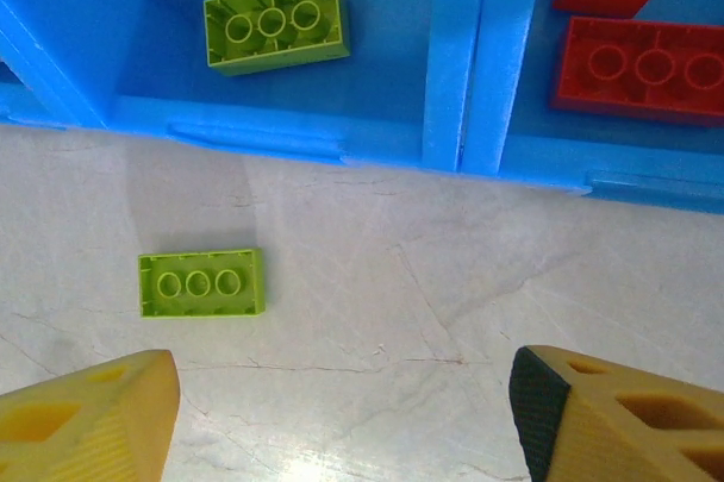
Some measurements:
In the camera image, if the gripper moves a little to the right, is it moving toward or away from the green lego at 200,282?
Options: away from | toward
away from
In a list sorted by increasing x-coordinate, would an object exactly at the image centre come before or after the green lego at 200,282?
Options: before | after
after
